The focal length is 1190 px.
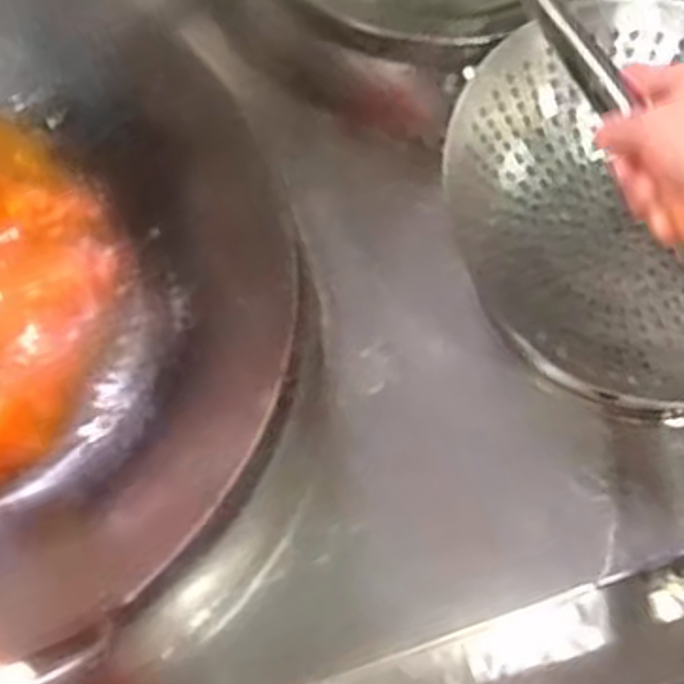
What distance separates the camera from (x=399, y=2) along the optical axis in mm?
896

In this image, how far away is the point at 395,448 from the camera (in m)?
0.84

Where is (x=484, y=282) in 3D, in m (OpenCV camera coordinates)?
(0.095, -0.041, 0.830)

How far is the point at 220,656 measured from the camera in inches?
30.80

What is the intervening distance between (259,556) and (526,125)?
363 mm

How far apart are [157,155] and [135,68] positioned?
58mm

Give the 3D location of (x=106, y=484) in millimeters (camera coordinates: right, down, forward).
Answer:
(-142, 86, 709)

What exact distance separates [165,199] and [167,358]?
0.10 meters

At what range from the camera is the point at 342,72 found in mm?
895

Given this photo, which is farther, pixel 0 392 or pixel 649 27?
pixel 649 27

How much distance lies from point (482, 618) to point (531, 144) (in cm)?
33.8

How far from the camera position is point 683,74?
1.958ft

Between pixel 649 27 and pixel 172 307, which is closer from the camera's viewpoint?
pixel 172 307

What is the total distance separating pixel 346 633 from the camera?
79.9 centimetres

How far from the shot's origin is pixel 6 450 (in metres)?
0.72

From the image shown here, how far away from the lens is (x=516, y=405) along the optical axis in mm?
861

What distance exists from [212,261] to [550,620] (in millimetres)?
322

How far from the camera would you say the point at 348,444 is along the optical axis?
83.5 cm

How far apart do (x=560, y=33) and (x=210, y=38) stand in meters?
0.30

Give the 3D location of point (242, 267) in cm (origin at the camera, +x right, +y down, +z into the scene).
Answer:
(-6.2, -4.7, 73.6)
